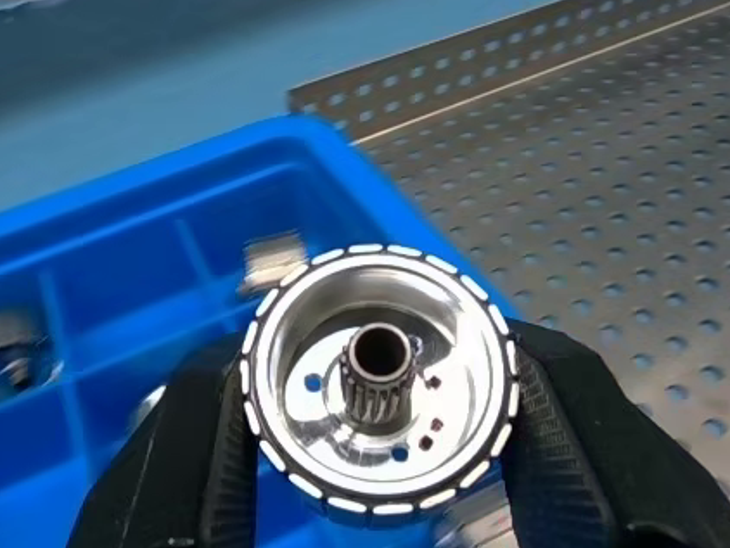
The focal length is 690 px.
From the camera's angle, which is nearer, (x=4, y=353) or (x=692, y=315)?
(x=4, y=353)

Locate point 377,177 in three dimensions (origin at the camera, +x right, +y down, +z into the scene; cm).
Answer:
(0.4, -3.1, 22.3)

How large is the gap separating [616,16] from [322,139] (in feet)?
0.883

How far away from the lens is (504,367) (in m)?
0.087

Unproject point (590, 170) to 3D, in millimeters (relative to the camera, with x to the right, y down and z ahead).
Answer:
(110, -51, 346)

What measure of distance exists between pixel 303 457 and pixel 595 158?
1.003ft

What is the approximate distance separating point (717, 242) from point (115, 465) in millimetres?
290

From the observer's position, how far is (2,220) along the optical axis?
21.4 cm

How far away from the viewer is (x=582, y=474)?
0.229 feet

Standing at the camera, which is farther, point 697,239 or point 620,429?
point 697,239

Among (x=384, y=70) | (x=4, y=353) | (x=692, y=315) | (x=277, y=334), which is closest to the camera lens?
(x=277, y=334)

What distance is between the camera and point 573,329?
10.80 inches

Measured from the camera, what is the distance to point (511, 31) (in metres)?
0.389

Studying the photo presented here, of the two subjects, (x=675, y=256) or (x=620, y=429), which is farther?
(x=675, y=256)

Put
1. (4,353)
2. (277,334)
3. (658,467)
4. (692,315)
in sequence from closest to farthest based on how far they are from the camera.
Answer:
(658,467), (277,334), (4,353), (692,315)

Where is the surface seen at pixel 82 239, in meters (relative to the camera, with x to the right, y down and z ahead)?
(-0.096, -0.011, 0.224)

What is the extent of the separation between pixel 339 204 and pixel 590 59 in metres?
0.262

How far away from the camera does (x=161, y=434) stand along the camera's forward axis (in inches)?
2.99

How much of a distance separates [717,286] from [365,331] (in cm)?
24.2

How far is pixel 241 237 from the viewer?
0.836ft

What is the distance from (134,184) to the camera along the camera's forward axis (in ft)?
0.735

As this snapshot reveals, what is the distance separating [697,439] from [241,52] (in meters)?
0.334

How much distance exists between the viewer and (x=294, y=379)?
0.303 ft
